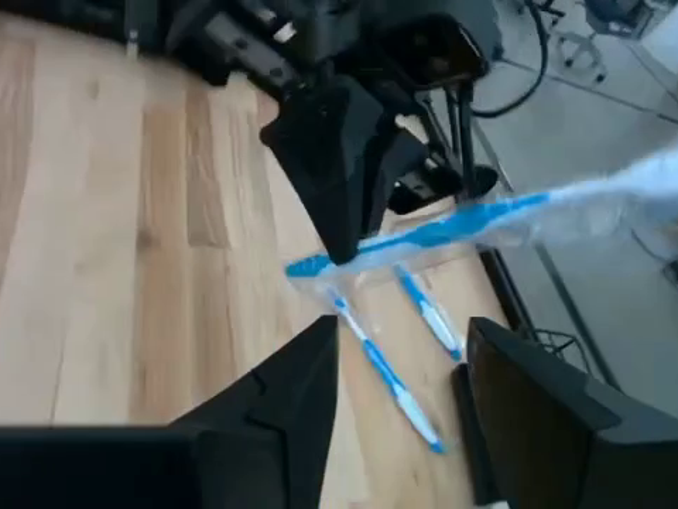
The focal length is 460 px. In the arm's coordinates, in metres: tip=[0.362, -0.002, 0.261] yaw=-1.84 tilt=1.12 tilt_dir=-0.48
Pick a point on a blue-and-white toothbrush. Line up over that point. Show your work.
Blue-and-white toothbrush: pixel (403, 395)
Where the gripper would land: below the image
Error right in the image ≈ 0.144 m
Error up in the image ≈ 0.121 m
Image right, in the arm's axes = (cos(yaw), sin(yaw)) = (cos(-1.84), sin(-1.84)) = (-0.266, -0.964)
Image up, in the arm's axes = (-sin(yaw), cos(yaw)) = (0.964, -0.266)
Move = error right · image right + error up · image up = 0.144 · (-0.266, -0.964) + 0.121 · (0.964, -0.266) = (0.078, -0.171) m
Target = tip + move = (0.362, -0.002) + (0.078, -0.171) = (0.440, -0.173) m
Distance to move = √(0.078² + (-0.171)²) = 0.188 m
Lined up before the move (within 0.02 m)? 0.188 ≥ 0.02, so no
